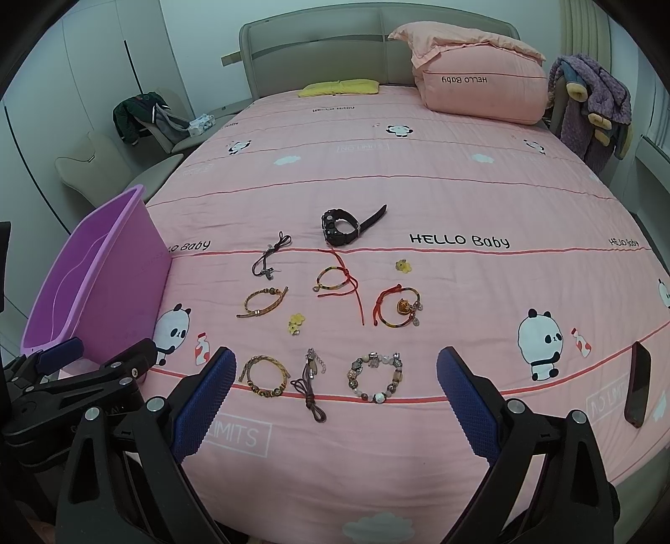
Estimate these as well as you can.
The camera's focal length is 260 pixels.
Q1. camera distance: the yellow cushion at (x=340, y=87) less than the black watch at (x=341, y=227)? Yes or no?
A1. no

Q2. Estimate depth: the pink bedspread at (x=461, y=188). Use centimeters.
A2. 51.6 cm

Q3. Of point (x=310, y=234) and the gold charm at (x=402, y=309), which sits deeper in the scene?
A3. point (x=310, y=234)

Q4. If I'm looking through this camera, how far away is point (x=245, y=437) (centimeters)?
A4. 26.3 cm

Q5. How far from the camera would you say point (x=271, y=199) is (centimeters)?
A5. 56.0 cm

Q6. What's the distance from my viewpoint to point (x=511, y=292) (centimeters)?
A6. 34.1 cm

